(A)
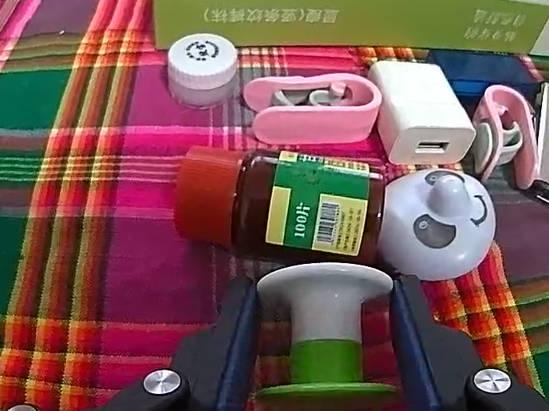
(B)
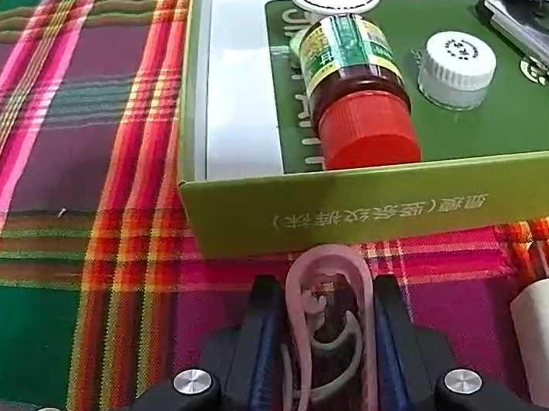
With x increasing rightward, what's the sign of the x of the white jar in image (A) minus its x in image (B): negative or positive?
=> negative
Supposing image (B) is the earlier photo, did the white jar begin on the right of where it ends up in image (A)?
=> yes
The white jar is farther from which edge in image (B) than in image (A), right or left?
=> left
